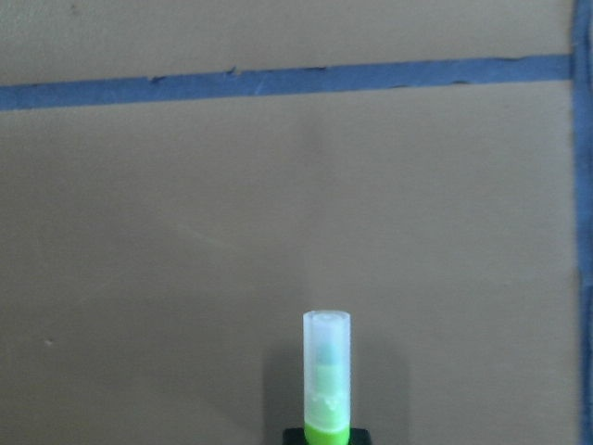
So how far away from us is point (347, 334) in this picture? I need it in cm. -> 15.0cm
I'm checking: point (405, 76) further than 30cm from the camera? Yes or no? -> no
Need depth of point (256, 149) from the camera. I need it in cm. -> 16.9cm
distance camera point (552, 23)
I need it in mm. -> 166mm
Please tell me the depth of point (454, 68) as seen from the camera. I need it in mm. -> 167mm
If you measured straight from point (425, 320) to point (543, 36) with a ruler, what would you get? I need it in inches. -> 4.7in
